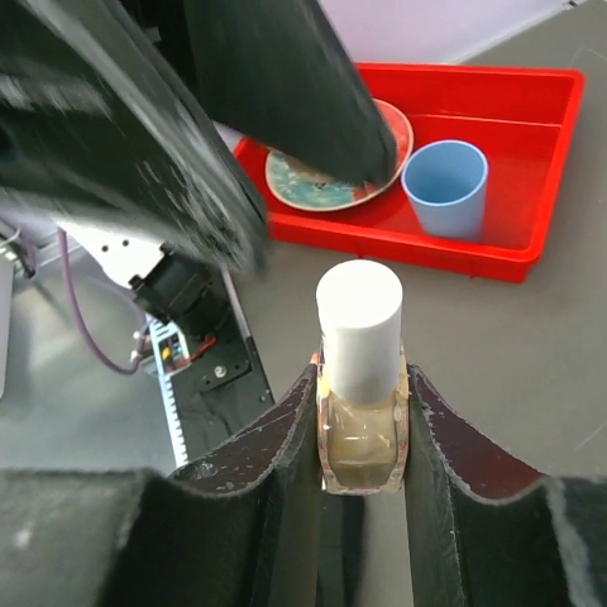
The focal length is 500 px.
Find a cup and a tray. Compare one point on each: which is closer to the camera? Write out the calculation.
Cup: at (445, 177), depth ≈ 55.6 cm
Tray: at (519, 113), depth ≈ 67.8 cm
Comparison: 55.6 < 67.8
Closer: cup
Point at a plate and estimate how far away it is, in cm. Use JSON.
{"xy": [299, 192], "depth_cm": 69.8}
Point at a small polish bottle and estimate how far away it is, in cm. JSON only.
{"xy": [363, 395], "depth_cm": 10.3}
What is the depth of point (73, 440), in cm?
61.0
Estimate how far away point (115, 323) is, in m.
0.690
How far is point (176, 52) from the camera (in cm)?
12.5
